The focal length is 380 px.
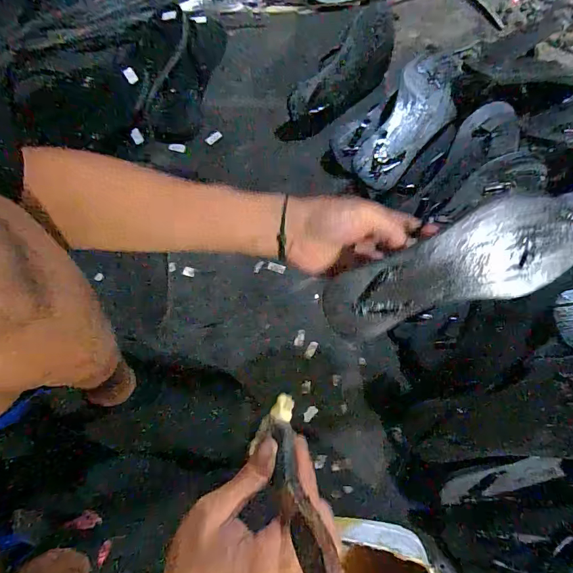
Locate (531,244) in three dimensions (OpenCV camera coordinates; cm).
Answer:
(21.6, -3.7, 31.7)

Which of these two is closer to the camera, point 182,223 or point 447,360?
point 182,223

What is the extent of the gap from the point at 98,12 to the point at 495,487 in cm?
90.0

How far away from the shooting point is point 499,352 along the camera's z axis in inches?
16.62

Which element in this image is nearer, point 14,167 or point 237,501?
point 237,501

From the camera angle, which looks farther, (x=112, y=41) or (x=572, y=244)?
(x=112, y=41)

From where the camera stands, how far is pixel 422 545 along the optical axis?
1.287 ft

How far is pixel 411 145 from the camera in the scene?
0.514 m

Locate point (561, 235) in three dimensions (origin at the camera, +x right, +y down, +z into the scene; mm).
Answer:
(243, -44, 315)

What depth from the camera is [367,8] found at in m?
0.671

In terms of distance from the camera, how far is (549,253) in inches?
12.60

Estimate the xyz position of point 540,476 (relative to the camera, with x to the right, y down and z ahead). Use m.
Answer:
(0.269, 0.200, 0.368)

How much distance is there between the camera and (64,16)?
68.1 centimetres

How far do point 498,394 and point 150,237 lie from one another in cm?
40.1

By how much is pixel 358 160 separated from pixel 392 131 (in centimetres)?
6.1

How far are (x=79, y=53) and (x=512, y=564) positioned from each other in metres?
0.900

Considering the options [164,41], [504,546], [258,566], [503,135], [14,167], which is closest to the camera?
[258,566]

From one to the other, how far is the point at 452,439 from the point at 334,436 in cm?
14.4

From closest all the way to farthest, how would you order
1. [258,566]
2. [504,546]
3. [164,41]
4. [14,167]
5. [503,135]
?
[258,566]
[14,167]
[504,546]
[503,135]
[164,41]

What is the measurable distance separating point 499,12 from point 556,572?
32.63 inches

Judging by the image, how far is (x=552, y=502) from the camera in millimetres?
357

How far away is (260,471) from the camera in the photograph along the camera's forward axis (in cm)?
27.1

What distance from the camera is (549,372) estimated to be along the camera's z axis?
0.385 m
